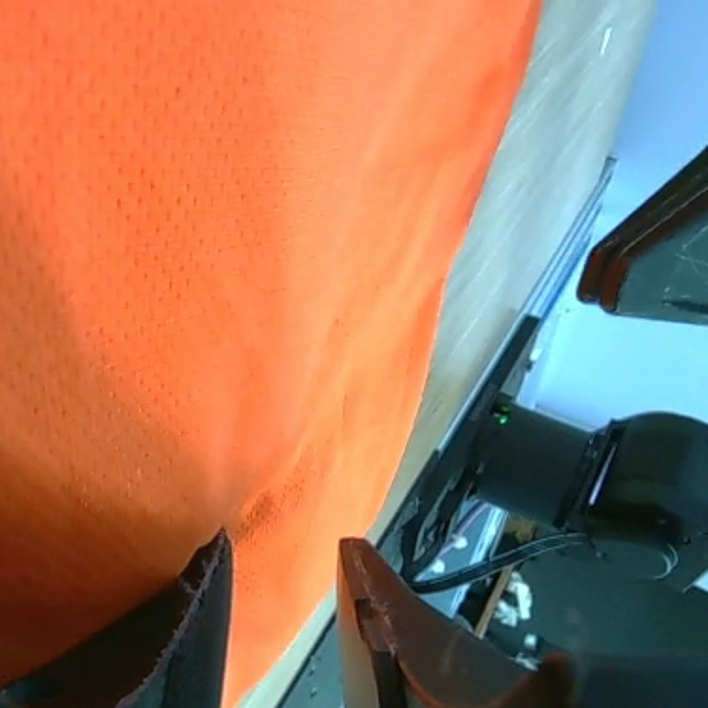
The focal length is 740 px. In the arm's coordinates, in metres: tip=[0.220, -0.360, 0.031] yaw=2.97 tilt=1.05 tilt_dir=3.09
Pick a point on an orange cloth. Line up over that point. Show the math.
Orange cloth: pixel (72, 277)
Where the gripper would land: (227, 520)
Gap right in the picture ≈ -0.024 m
Gap up in the picture ≈ 0.068 m
Picture right, in the arm's axes = (cos(yaw), sin(yaw)) = (cos(2.97), sin(2.97)) = (-0.985, 0.171)
Picture up, in the arm's axes = (-sin(yaw), cos(yaw)) = (-0.171, -0.985)
Move = gap right × picture right + gap up × picture up = -0.024 × (-0.985, 0.171) + 0.068 × (-0.171, -0.985) = (0.012, -0.071) m
New position = tip + move = (0.220, -0.360) + (0.012, -0.071) = (0.232, -0.431) m
Distance to move = √(0.012² + (-0.071)²) = 0.072 m
Lined up already (within 0.02 m)? 0.072 ≥ 0.02, so no
